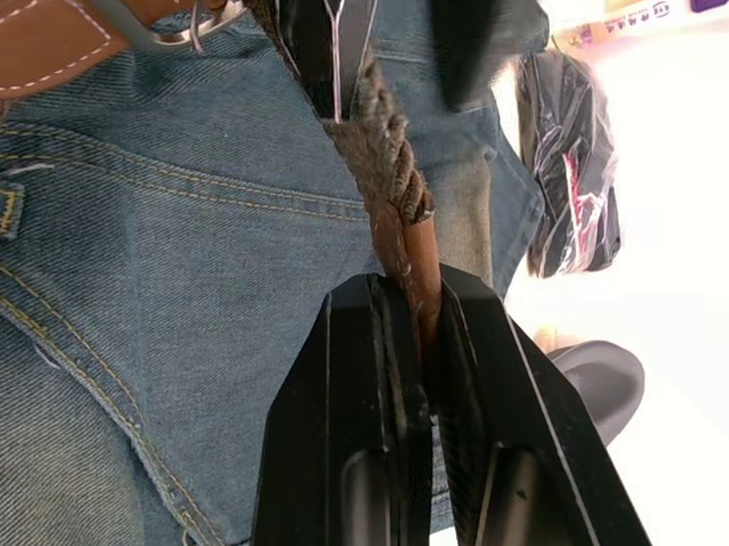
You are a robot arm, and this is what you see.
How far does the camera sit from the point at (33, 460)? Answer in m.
0.152 metres.
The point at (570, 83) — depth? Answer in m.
0.489 metres.
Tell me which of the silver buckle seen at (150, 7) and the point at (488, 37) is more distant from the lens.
The silver buckle seen at (150, 7).
